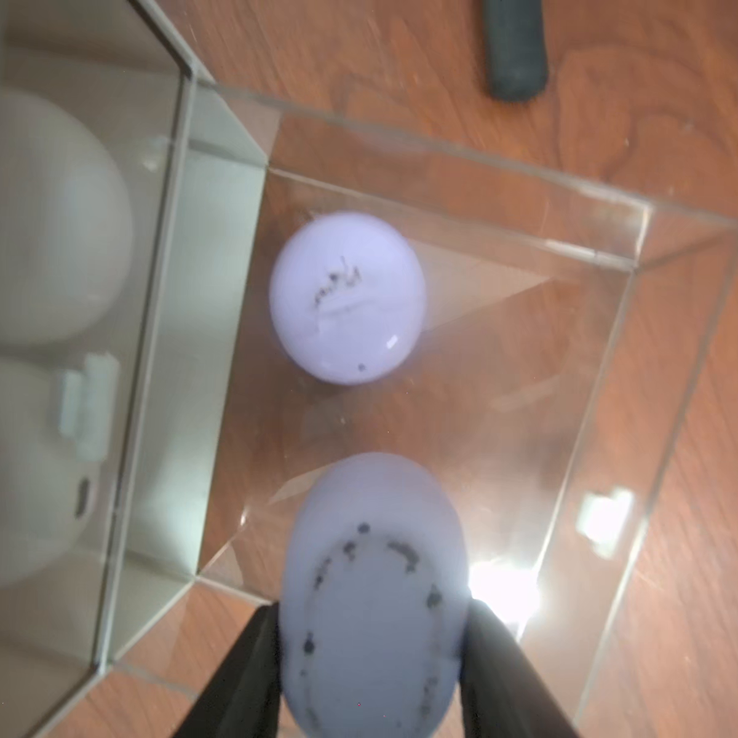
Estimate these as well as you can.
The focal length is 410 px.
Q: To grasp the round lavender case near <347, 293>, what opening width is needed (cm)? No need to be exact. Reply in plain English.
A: My estimate is 5 centimetres.
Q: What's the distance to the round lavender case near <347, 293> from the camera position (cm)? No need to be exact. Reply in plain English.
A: That's 12 centimetres.
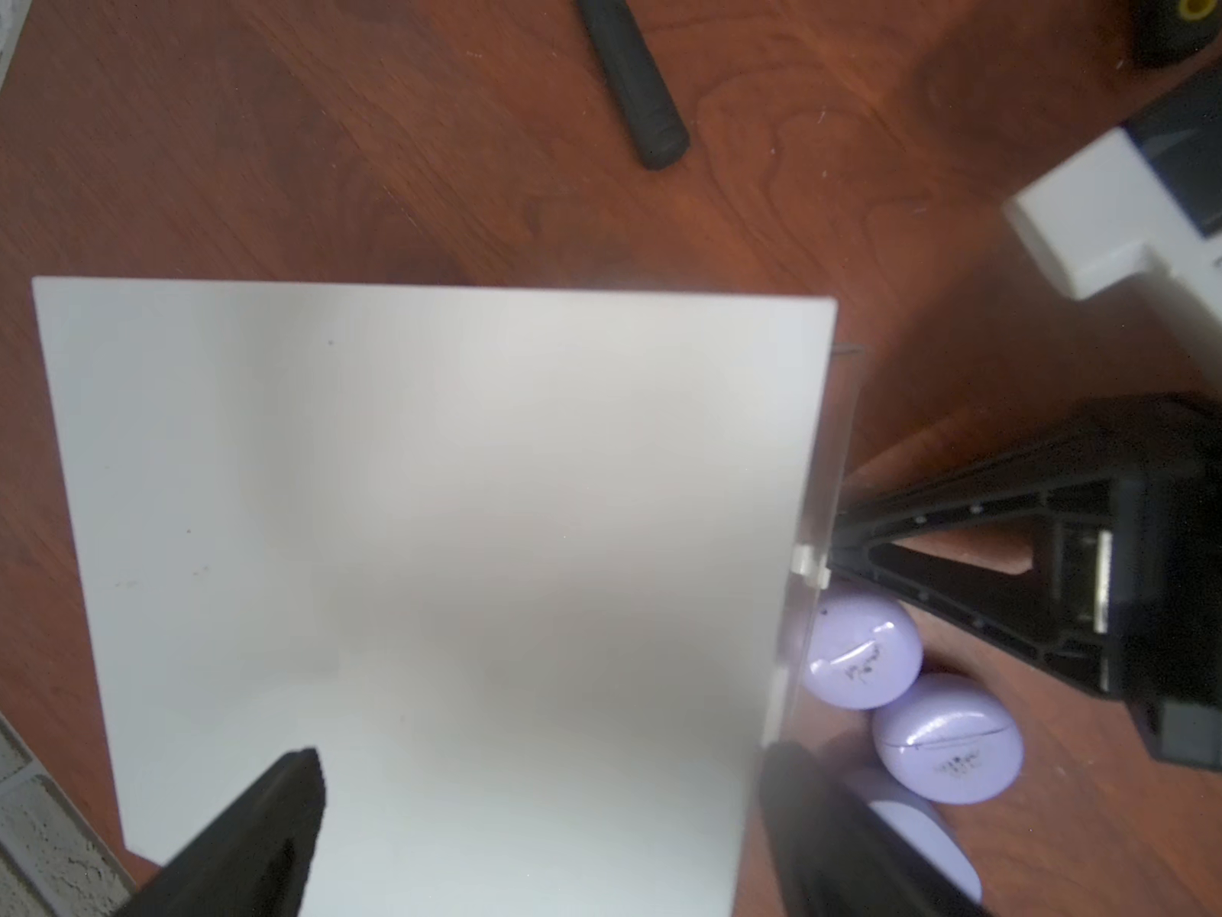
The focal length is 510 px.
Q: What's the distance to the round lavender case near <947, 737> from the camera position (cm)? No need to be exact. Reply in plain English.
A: That's 20 centimetres.
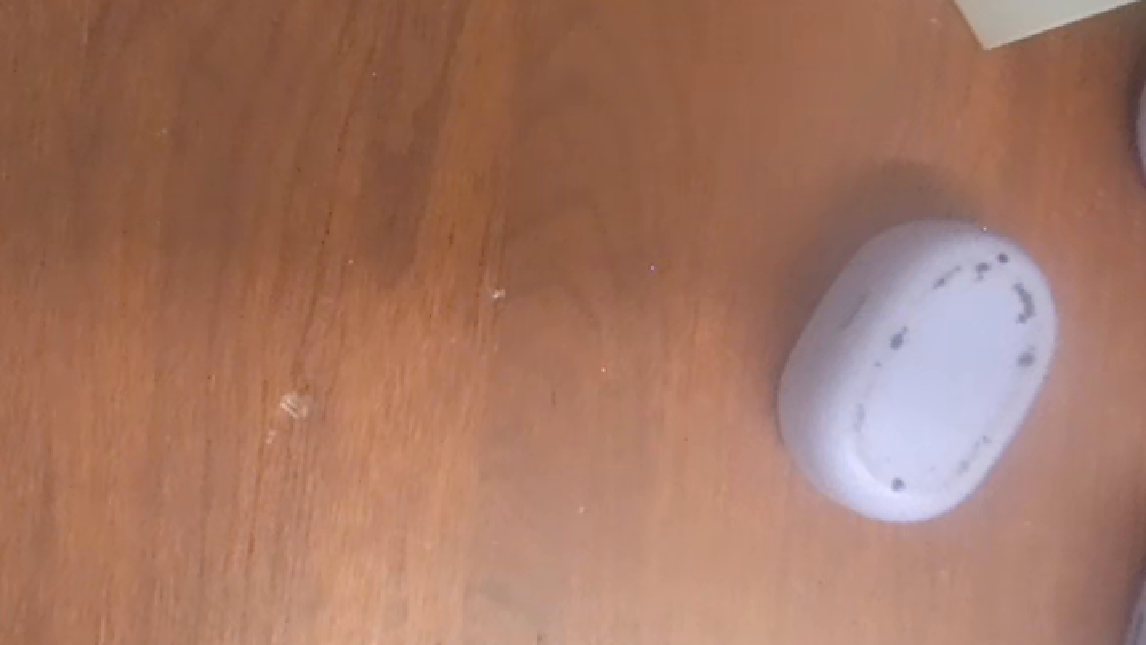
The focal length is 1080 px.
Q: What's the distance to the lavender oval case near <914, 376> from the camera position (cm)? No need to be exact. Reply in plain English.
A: That's 20 centimetres.
